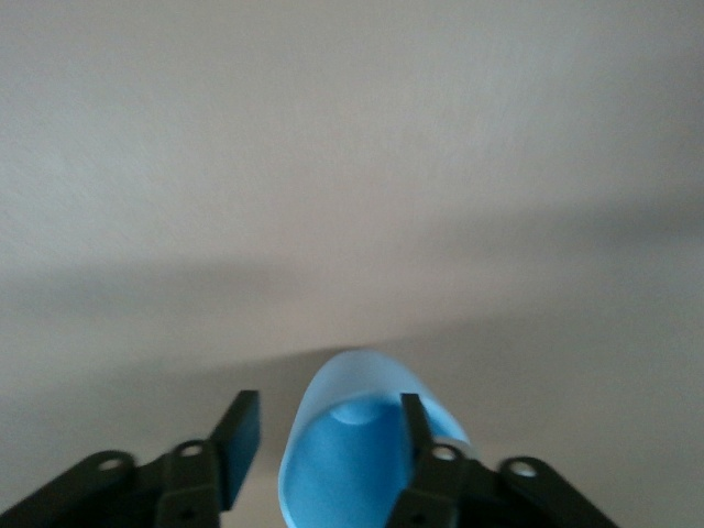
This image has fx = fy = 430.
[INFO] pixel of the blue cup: (352,473)
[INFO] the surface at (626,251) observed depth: 26.0 centimeters
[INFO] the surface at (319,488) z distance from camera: 19.9 centimeters
